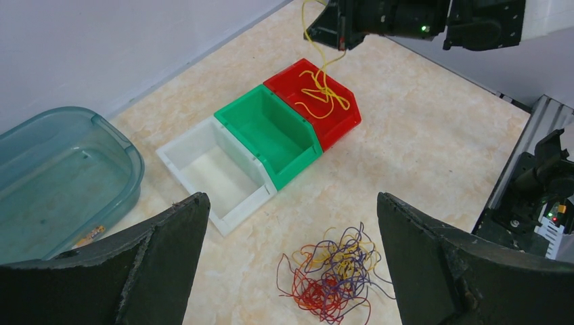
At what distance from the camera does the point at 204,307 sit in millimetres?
450

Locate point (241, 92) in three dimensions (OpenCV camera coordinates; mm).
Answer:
(-115, -162, 677)

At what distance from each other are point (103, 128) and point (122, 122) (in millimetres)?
112

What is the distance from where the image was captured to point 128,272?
78 mm

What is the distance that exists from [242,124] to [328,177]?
21.0 centimetres

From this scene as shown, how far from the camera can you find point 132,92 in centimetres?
65.6

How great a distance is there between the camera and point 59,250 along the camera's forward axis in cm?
40.4

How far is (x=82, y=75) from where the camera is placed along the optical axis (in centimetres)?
55.5

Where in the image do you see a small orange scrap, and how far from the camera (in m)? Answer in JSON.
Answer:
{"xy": [91, 233], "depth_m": 0.451}

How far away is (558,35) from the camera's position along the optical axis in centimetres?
62.7

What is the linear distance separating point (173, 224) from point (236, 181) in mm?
457

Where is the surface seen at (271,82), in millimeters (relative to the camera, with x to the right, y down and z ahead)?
(-42, -163, 592)

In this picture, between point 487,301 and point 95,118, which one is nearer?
point 487,301

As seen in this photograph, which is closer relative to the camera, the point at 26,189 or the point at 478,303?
the point at 478,303

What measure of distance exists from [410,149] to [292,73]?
0.980 ft

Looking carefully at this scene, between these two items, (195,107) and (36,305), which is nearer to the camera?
(36,305)

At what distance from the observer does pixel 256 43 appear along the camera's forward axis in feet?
2.514

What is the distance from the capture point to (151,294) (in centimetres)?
9.0
